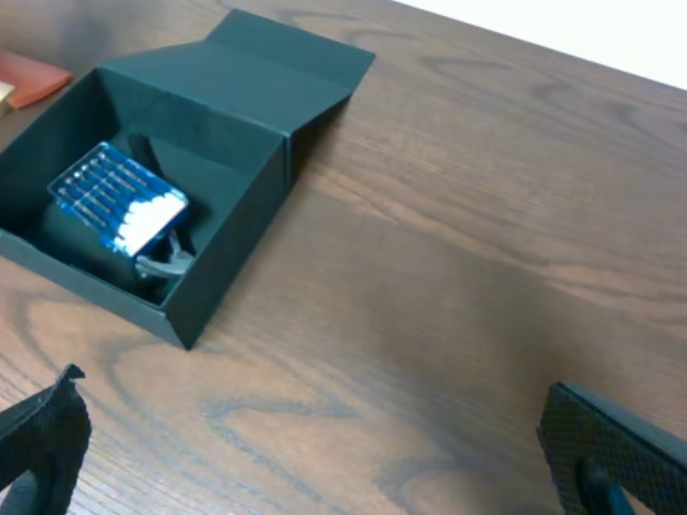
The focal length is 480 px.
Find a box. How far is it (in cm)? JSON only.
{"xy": [223, 96], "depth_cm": 43.8}
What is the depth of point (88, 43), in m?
0.57
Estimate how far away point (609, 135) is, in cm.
52.8
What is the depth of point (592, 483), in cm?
8.2
